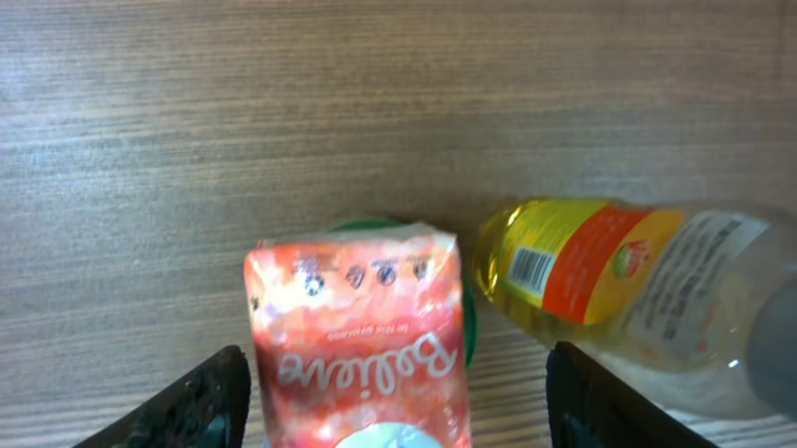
In image coordinates, the gripper lies on the following side of the bottle: left.
The photo shows the orange-red snack packet, relative to the bottle, on the left.
